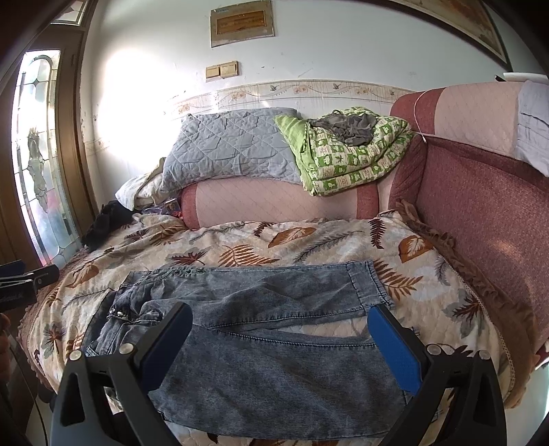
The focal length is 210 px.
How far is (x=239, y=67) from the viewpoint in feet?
2.490

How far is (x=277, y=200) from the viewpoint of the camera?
0.761 metres

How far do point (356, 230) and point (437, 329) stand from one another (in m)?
0.433

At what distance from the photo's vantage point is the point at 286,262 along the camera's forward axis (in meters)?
0.537

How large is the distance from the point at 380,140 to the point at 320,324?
61.3 centimetres

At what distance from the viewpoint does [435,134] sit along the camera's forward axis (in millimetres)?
477

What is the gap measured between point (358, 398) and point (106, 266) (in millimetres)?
784

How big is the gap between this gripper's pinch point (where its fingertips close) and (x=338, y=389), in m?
0.214

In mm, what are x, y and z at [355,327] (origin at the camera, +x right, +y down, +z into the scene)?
(137, 152, 334)

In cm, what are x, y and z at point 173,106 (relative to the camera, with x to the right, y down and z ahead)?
(-56.1, -72.4, 85.1)

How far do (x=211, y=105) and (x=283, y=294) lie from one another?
3.176ft

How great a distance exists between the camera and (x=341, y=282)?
44.0 cm

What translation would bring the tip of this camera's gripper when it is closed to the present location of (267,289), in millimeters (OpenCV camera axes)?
(-22, 54, 269)

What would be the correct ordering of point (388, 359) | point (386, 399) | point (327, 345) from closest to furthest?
point (388, 359)
point (386, 399)
point (327, 345)

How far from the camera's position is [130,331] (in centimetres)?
30.5

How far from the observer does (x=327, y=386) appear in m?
0.240

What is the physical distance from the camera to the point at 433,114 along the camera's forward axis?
45.6 cm

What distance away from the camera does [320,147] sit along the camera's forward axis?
619 millimetres

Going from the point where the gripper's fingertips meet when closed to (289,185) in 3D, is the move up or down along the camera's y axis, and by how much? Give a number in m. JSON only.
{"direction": "up", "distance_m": 0.241}

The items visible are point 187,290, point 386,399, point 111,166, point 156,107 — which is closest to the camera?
point 386,399

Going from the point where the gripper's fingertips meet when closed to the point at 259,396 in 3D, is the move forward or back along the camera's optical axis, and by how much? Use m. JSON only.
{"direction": "forward", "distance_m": 0.104}

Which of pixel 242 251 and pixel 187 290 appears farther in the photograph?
pixel 242 251

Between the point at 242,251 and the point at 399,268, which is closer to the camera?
the point at 399,268

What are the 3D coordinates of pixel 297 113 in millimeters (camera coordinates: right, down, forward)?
(87, -593, 843)

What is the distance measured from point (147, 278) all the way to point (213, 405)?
36.8 cm

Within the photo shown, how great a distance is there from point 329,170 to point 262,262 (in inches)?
13.66

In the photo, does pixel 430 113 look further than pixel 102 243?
No
